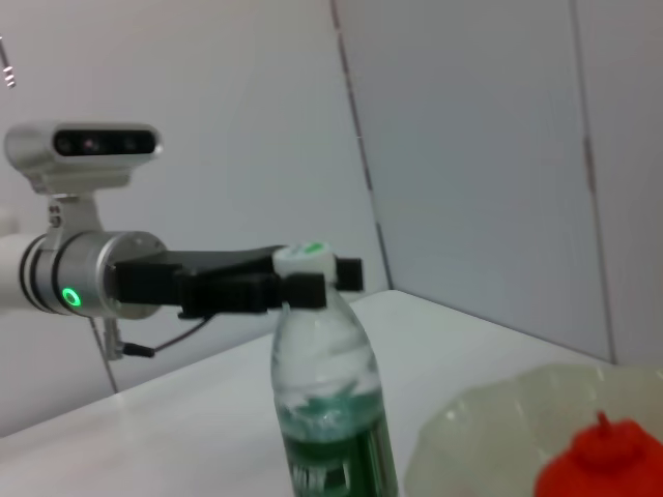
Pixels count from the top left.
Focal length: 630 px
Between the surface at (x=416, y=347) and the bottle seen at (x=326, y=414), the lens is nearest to the bottle seen at (x=326, y=414).
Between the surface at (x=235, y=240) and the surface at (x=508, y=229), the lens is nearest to the surface at (x=508, y=229).
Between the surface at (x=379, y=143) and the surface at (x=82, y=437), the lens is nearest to the surface at (x=82, y=437).
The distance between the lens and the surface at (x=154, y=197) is 78 cm.
